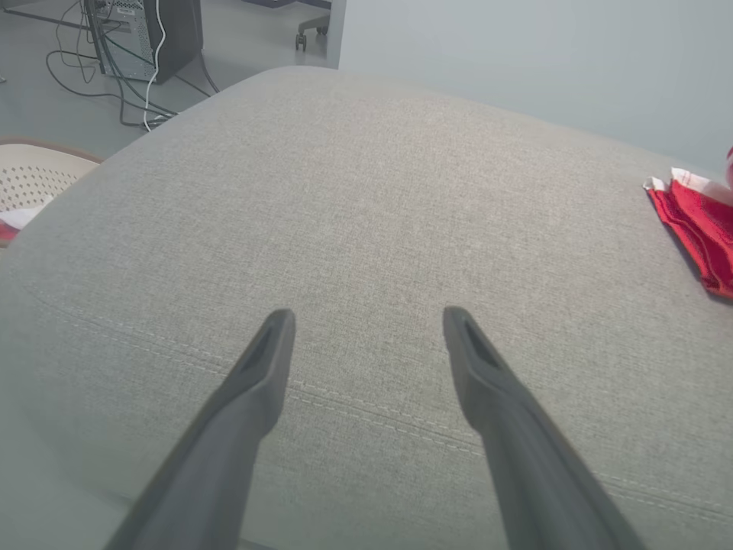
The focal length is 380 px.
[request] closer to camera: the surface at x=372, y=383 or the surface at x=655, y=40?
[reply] The surface at x=372, y=383
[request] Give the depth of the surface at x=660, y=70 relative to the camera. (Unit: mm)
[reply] Around 636 mm
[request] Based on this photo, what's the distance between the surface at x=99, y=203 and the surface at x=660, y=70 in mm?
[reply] Around 869 mm
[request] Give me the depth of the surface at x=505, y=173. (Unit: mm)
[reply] Around 326 mm
